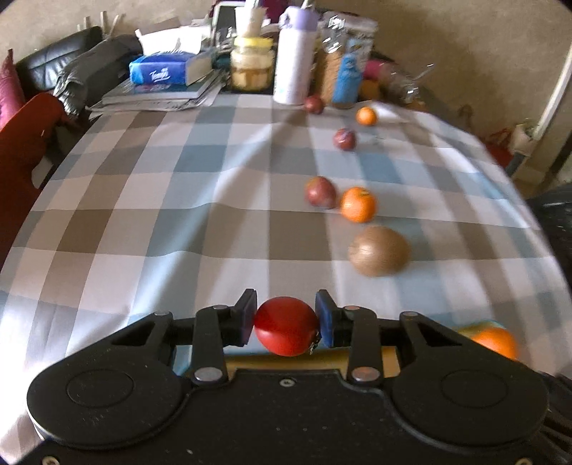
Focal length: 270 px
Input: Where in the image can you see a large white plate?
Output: I can't answer that: there isn't a large white plate in the photo.
Input: Can you see a red tomato?
Output: Yes
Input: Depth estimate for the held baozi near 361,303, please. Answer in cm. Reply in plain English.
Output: I can't find the held baozi in this picture.
